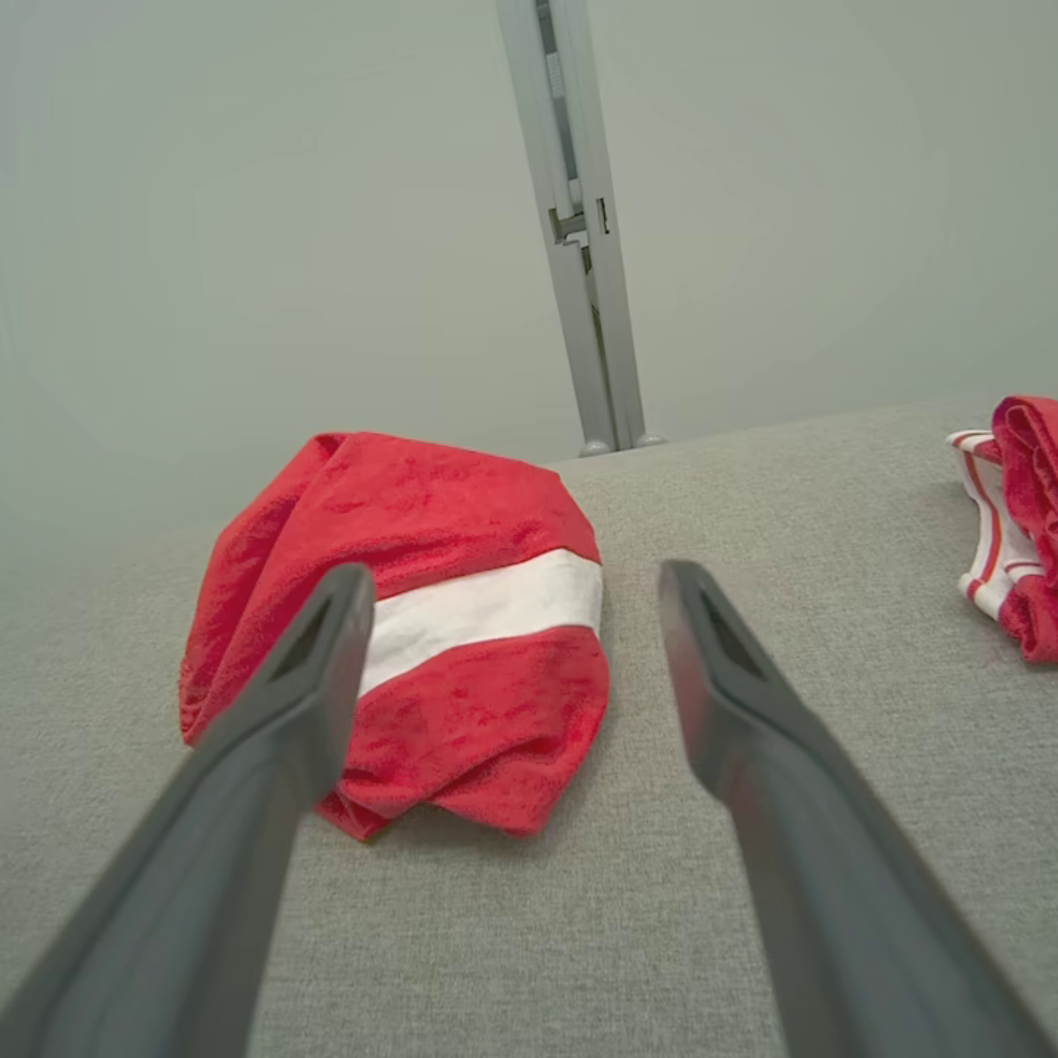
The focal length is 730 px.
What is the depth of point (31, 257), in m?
0.854
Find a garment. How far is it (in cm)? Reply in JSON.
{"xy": [466, 531], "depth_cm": 28.3}
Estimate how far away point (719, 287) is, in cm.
75.0
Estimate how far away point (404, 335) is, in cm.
83.3
